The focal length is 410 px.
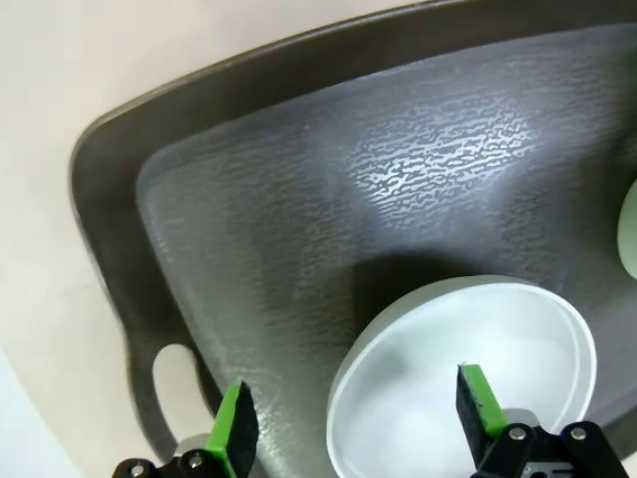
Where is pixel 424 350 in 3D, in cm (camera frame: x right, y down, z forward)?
(4.6, 4.9, 16.9)

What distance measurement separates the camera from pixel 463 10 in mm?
143

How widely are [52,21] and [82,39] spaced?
20 millimetres

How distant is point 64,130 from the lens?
14.5cm

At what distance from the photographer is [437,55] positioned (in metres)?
0.154

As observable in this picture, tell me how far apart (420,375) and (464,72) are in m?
0.134

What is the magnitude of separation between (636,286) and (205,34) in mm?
268

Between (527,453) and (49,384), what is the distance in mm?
211

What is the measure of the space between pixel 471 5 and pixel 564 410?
18.5 centimetres

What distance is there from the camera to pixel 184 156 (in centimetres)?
15.1

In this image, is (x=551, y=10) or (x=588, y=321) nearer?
(x=551, y=10)

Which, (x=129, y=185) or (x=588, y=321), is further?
(x=588, y=321)

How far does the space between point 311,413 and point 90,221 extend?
135 millimetres

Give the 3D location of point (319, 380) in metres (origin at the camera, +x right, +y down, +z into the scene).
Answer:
(0.000, 0.066, 0.183)

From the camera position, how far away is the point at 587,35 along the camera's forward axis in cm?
15.6

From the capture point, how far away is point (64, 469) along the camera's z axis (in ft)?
0.601

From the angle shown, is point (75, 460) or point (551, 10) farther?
point (75, 460)

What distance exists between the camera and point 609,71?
162 millimetres

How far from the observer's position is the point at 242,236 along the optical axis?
163mm

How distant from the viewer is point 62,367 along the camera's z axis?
16.8cm

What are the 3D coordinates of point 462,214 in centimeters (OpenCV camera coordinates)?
(6.3, -1.1, 17.0)
